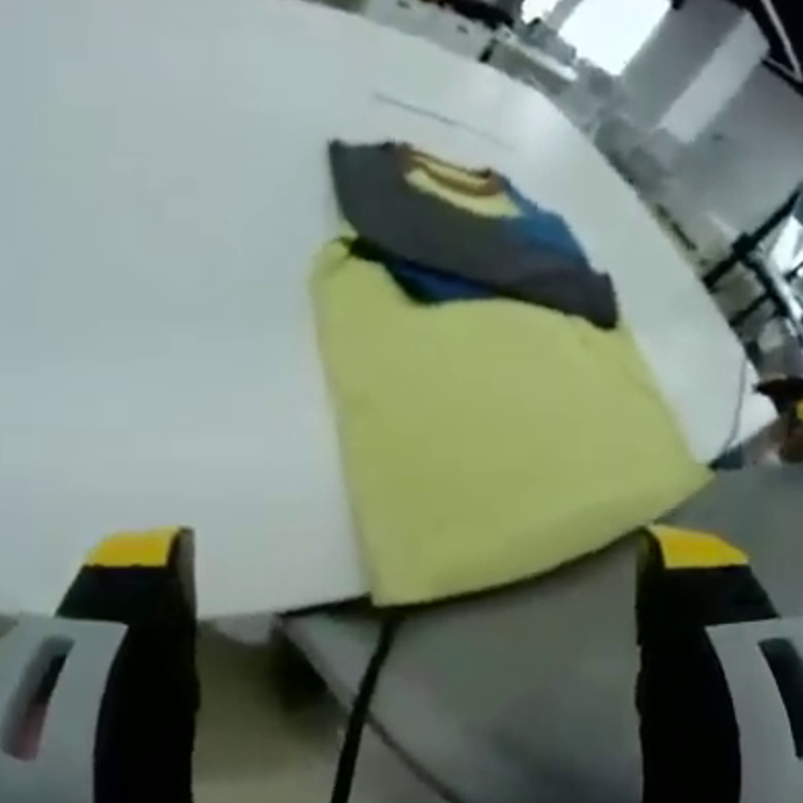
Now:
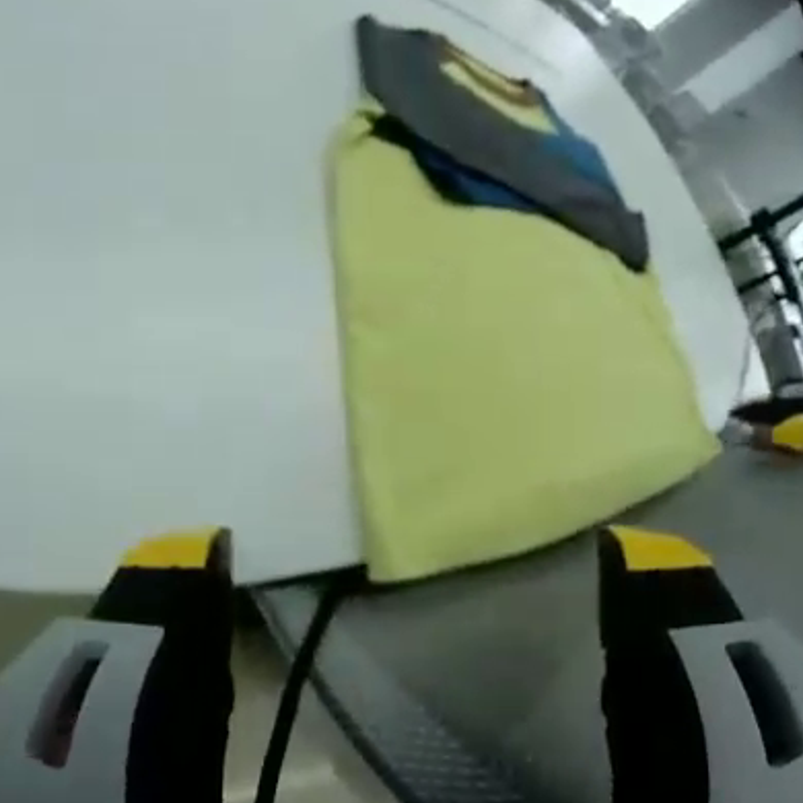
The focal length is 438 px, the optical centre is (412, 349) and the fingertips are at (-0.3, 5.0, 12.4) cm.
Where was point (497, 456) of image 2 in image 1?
[479, 506]
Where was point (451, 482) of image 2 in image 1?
[440, 529]
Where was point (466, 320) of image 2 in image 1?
[443, 402]
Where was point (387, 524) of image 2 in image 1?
[386, 563]
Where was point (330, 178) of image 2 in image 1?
[319, 300]
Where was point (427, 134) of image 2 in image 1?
[397, 249]
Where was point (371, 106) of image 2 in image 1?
[346, 231]
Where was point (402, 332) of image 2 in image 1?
[390, 420]
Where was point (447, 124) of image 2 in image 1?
[415, 235]
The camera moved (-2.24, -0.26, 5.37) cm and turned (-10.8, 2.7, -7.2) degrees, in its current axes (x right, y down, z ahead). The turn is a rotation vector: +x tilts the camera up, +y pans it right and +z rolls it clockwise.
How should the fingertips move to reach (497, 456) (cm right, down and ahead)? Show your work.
In image 1: (479, 506)
Lens distortion: small
Without the rotation = (479, 506) rotated by (10.8, -2.7, 7.2) degrees = (441, 423)
Disparity in x = 441 - 497 = -56 px
Pixels from centre = 441 - 412 = 29 px
Depth = (focal length × move right - pixels from centre × move ahead) / disparity = (438 × (-2.24) - 29 × 5.37) / (-56) = (-981.12 - 155.73) / (-56) = -1136.85 / (-56) = 20.3 cm
Right of the camera ≈ 4.1 cm
Down from the camera ≈ 5.1 cm
From the fingertips = (right, down, depth) - fingertips = (4.1, 5.1, 20.3) - (-0.3, 5.0, 12.4) = (4.4, 0.1, 7.9) cm
Between the fingers? no
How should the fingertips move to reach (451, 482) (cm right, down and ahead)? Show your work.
In image 1: (440, 529)
Lens distortion: small
Without the rotation = (440, 529) rotated by (10.8, -2.7, 7.2) degrees = (402, 439)
Disparity in x = 402 - 451 = -49 px
Pixels from centre = 402 - 412 = -10 px
Depth = (focal length × move right - pixels from centre × move ahead) / disparity = (438 × (-2.24) - (-10) × 5.37) / (-49) = (-981.12 - (-53.7)) / (-49) = -927.42 / (-49) = 18.9 cm
Right of the camera ≈ 1.8 cm
Down from the camera ≈ 5.9 cm
From the fingertips = (right, down, depth) - fingertips = (1.8, 5.9, 18.9) - (-0.3, 5.0, 12.4) = (2.1, 0.9, 6.5) cm
Between the fingers? no
